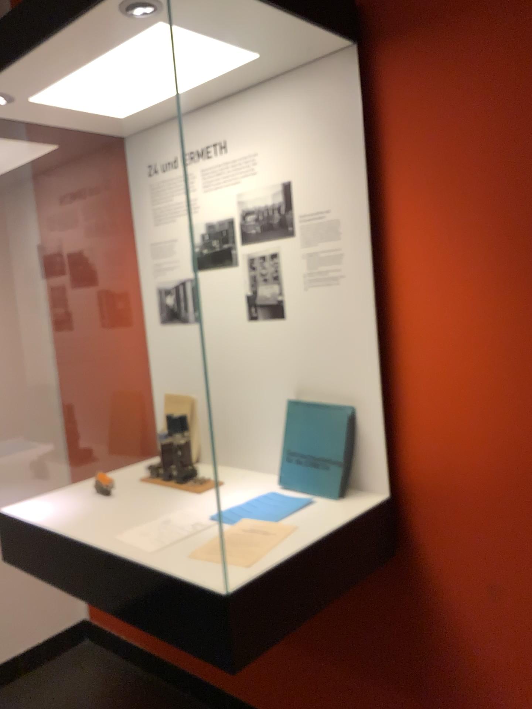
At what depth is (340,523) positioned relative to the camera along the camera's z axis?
1.35 meters

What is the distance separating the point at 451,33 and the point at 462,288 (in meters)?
0.54

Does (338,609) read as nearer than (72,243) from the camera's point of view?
Yes

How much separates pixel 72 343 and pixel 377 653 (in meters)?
1.59

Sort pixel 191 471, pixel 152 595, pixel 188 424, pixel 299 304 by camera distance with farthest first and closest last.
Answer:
pixel 188 424 → pixel 191 471 → pixel 299 304 → pixel 152 595

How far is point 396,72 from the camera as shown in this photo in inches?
53.8

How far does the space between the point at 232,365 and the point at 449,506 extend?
74 centimetres

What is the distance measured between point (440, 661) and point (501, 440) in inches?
23.6

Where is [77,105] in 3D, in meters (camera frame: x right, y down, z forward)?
(-0.73, -0.94, 2.34)

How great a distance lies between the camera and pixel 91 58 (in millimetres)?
1329

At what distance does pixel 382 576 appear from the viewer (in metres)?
1.57

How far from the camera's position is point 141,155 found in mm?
1971

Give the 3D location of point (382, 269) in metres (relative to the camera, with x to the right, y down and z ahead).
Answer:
(0.28, -0.19, 1.45)

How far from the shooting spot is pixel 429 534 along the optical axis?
4.76 feet

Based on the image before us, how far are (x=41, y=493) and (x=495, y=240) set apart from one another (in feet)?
6.40

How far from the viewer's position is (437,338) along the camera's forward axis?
1.38 m

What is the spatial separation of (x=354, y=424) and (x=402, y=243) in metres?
0.46

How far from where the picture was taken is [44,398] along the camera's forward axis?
247 cm

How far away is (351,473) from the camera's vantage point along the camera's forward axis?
1.54 m

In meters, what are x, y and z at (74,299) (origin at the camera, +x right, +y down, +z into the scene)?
(-0.74, -0.19, 2.35)

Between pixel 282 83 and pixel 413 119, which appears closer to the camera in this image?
pixel 413 119

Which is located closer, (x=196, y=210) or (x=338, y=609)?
(x=338, y=609)

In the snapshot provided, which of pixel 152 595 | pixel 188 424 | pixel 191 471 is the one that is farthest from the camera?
pixel 188 424
